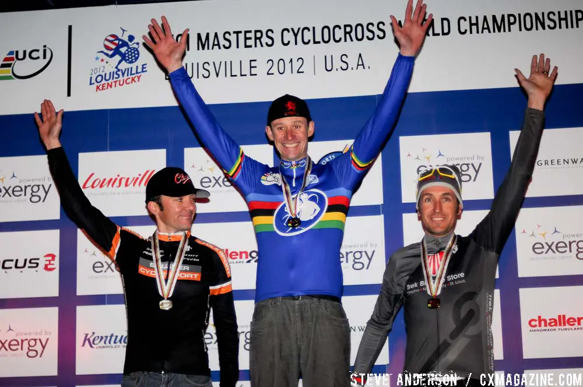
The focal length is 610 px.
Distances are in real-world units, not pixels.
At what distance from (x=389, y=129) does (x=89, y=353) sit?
2.38 m

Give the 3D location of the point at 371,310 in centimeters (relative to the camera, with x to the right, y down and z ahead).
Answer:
(50, 73, 382)

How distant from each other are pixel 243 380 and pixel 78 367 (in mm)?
1065

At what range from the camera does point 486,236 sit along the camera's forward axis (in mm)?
3041

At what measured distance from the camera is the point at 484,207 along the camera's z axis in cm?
388

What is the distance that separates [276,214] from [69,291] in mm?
1719

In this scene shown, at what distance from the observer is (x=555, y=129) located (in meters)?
3.92

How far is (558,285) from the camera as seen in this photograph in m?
3.77

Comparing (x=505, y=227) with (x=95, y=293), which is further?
(x=95, y=293)

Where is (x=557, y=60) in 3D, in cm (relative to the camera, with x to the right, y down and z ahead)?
(174, -87, 400)

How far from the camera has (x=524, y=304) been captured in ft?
12.4

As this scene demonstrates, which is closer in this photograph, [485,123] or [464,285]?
[464,285]

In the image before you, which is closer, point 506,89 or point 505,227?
point 505,227

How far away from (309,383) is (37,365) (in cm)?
207

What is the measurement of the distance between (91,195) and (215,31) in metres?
1.38

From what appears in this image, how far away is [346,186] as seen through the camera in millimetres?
3154

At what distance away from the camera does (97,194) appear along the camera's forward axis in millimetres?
4047

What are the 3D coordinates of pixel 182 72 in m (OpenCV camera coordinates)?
(-0.58, -0.65, 3.27)

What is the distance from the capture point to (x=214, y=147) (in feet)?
10.6

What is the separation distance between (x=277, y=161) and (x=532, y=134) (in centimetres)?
162

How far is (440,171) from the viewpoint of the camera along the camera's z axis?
3174mm
